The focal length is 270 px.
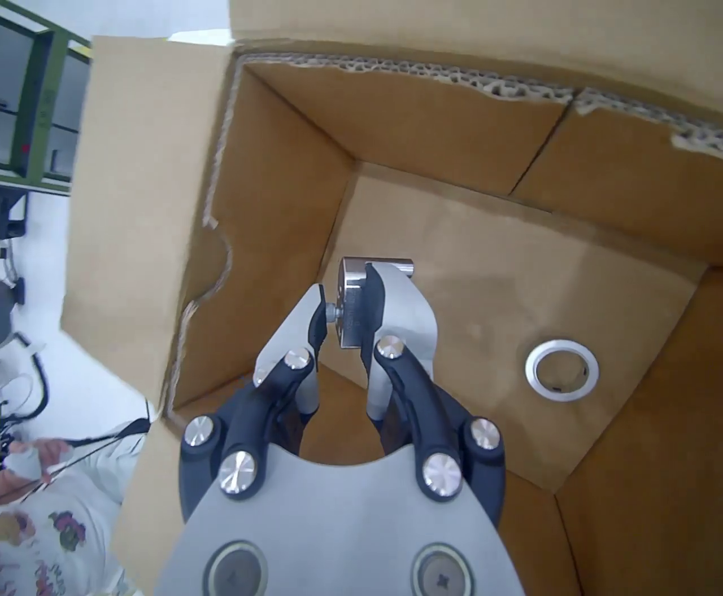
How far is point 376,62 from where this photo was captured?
94 mm

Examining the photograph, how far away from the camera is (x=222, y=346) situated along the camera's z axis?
0.201m

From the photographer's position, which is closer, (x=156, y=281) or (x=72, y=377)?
(x=156, y=281)

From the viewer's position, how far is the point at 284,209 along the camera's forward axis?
0.199 m

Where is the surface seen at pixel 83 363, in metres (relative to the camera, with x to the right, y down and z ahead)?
(-1.778, 0.514, 1.666)

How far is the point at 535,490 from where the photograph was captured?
21.8cm

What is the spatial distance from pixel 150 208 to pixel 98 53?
0.113 meters

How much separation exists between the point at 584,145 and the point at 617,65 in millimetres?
37

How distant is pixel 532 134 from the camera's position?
101mm

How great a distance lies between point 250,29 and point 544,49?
11.9cm

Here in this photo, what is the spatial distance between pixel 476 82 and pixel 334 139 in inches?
5.62

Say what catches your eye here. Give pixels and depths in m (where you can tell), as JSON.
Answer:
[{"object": "ring", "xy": [530, 369]}, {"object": "box", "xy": [271, 198], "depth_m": 0.182}]

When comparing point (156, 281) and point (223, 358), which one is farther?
point (223, 358)

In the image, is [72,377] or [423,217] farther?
[72,377]

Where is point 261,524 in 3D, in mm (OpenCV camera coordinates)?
(-18, 47, 50)

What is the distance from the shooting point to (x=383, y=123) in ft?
0.471

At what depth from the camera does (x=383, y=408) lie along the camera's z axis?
0.083 metres

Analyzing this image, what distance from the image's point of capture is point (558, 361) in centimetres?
20.7
